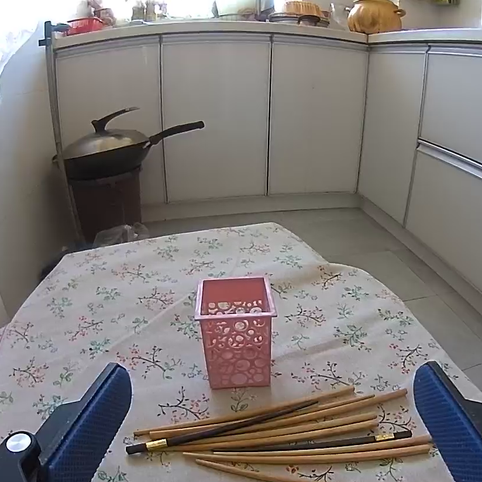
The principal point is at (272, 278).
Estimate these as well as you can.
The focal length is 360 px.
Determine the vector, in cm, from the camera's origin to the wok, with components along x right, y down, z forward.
-47.7, -33.4, 91.2
